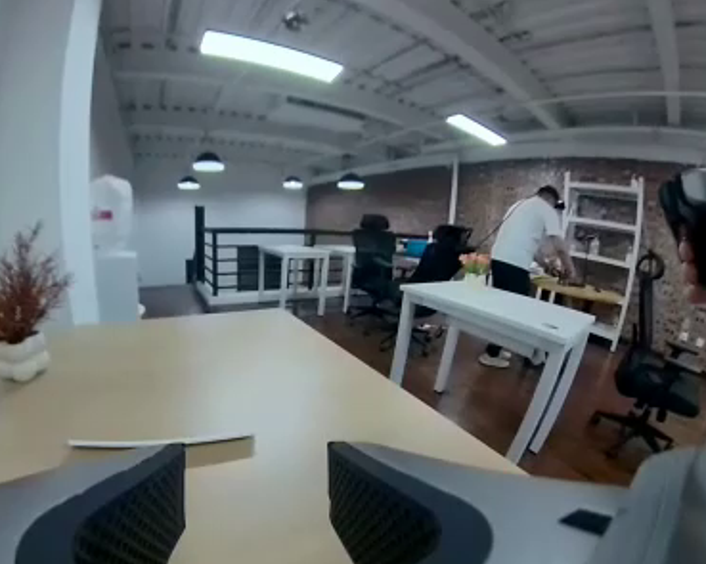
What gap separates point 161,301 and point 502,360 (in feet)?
13.69

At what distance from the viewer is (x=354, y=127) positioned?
4459 mm

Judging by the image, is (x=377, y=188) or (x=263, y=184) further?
(x=377, y=188)

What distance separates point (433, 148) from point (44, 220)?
6.06 meters

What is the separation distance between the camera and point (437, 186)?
18.792ft

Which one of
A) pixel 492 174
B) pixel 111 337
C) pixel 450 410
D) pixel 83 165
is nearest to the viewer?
pixel 111 337

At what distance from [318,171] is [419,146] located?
2.14 metres

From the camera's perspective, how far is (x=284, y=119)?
3.98m

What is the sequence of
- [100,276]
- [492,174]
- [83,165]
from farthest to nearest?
[492,174]
[100,276]
[83,165]

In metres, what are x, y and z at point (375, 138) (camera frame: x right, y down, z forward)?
(0.489, -2.472, 4.951)

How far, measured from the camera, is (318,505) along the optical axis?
0.866 feet

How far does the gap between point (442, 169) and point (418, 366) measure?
4432mm

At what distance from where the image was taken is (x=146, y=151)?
417.6 cm

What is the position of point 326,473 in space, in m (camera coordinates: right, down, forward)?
(-0.020, 0.232, 0.315)

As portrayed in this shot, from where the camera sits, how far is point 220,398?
41.6cm

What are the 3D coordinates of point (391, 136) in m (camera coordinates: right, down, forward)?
(0.733, -2.426, 4.818)

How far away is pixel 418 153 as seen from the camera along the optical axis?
5947 mm

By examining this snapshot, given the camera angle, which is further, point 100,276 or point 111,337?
point 100,276

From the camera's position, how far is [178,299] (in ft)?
11.82

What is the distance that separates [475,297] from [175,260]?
207.78 inches

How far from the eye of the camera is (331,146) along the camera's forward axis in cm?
543.8

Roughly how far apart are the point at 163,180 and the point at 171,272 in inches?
72.08

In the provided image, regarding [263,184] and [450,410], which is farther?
[263,184]
